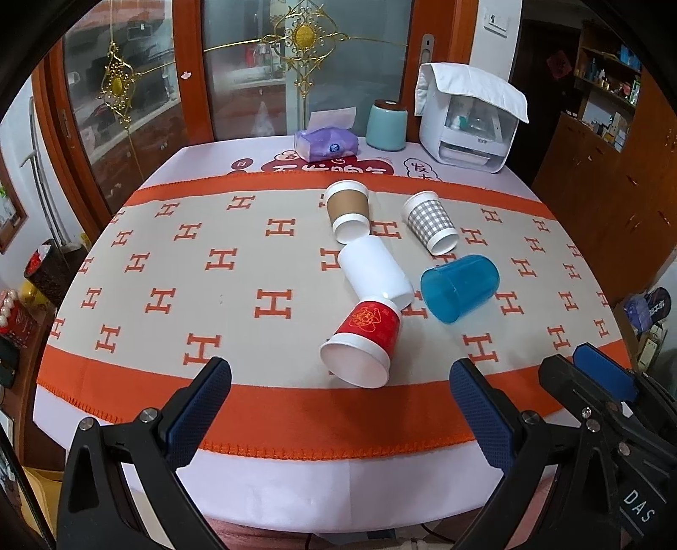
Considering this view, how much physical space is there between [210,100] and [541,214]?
3.363 feet

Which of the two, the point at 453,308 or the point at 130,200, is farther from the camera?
the point at 130,200

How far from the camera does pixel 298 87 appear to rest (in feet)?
1.974

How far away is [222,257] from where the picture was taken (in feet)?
1.197

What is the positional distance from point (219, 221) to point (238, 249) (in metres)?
0.091

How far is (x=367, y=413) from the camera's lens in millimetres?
244

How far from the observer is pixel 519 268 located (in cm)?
38.9

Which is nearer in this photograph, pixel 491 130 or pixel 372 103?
pixel 491 130

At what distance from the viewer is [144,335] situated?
27.5 cm

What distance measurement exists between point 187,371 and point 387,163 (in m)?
0.603

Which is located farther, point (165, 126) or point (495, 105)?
point (165, 126)

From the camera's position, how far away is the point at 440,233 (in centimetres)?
35.2

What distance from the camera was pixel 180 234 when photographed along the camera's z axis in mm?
395

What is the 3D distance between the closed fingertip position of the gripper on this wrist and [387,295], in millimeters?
160

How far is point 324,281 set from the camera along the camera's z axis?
0.347m

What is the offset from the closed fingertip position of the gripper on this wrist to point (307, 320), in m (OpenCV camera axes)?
(-0.035, 0.005, 0.179)

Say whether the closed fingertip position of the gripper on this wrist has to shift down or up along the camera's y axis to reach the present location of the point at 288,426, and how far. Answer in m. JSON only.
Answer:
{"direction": "down", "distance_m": 0.105}

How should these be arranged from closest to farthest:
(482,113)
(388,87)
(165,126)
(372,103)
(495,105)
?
(495,105)
(482,113)
(388,87)
(372,103)
(165,126)

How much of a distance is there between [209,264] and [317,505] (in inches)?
13.52

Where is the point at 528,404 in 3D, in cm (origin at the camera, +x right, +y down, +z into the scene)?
(24.5, 15.0, 24.2)

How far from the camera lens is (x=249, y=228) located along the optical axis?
407 mm

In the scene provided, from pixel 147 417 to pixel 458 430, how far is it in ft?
0.921

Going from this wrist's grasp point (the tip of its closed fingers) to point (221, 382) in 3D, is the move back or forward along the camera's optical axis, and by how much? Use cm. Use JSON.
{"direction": "back", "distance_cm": 3.0}

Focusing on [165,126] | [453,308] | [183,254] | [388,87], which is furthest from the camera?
[165,126]

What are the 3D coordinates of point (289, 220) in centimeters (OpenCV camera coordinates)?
(-8.0, -11.1, 42.2)

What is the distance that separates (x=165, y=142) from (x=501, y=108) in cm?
206.6

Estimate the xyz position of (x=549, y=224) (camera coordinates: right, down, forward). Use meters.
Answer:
(0.560, -0.165, 0.502)
